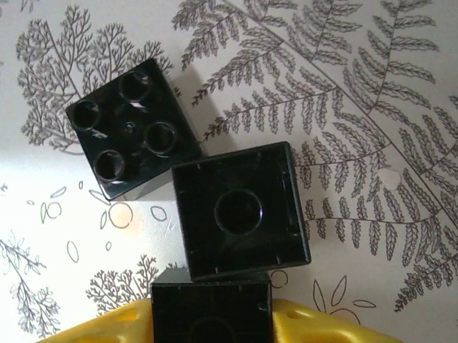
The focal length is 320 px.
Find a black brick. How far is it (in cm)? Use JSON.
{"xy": [212, 341], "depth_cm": 7.9}
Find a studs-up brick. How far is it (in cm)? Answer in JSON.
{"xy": [134, 130], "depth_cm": 8.8}
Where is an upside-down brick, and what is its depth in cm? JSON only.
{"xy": [238, 210], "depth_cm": 8.3}
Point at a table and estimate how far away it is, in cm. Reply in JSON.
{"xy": [368, 98], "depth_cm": 10.0}
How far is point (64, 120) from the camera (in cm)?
11.4
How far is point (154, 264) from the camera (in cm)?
10.9
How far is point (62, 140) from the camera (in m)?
0.114
